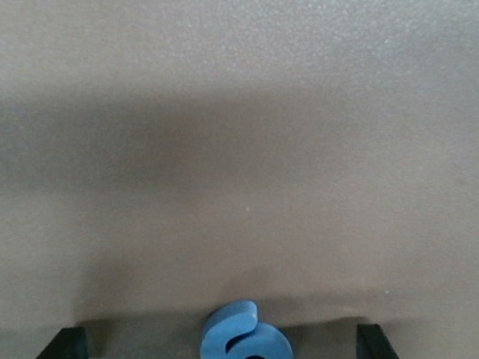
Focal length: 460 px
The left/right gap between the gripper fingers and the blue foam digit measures 0.9 cm right.
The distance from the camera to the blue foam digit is 13.9 cm.
